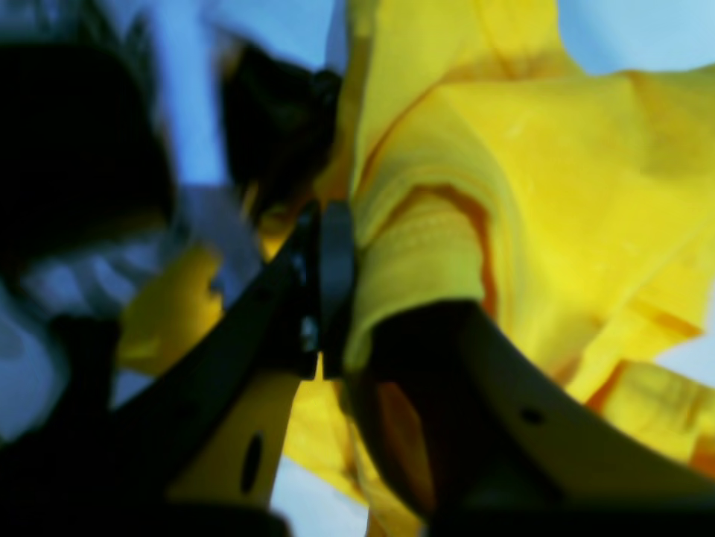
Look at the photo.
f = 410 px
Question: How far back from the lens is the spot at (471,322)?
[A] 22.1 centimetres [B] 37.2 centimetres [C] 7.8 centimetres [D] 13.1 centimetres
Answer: C

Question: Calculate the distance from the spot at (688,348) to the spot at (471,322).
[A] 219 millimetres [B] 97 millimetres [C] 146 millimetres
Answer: A

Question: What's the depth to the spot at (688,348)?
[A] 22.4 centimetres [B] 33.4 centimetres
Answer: A

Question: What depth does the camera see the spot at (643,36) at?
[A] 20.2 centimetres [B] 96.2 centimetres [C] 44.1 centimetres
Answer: A

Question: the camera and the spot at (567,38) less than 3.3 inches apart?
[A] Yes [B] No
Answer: B

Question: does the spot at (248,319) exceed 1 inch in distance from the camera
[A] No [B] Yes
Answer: B

